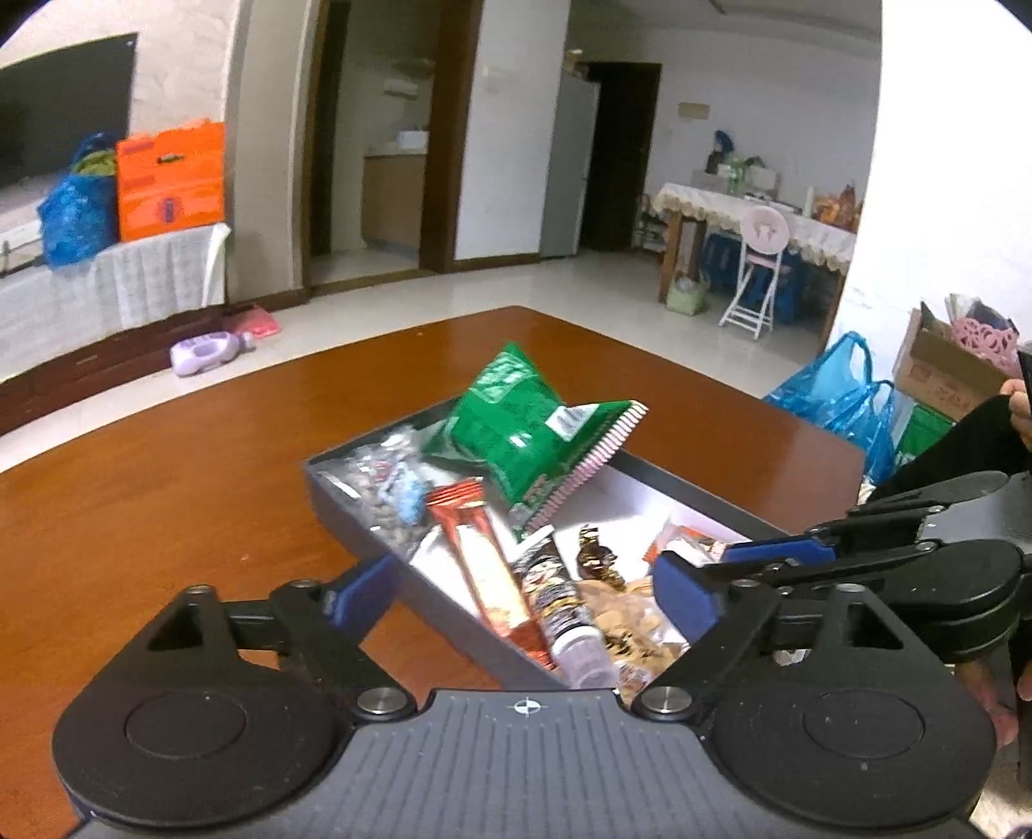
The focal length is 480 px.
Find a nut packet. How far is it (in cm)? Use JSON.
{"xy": [539, 446], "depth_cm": 29.3}
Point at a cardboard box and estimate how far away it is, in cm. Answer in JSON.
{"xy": [936, 371], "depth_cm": 77.0}
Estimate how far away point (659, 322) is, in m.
2.412
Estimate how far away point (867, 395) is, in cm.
85.1
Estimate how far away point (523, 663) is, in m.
0.201
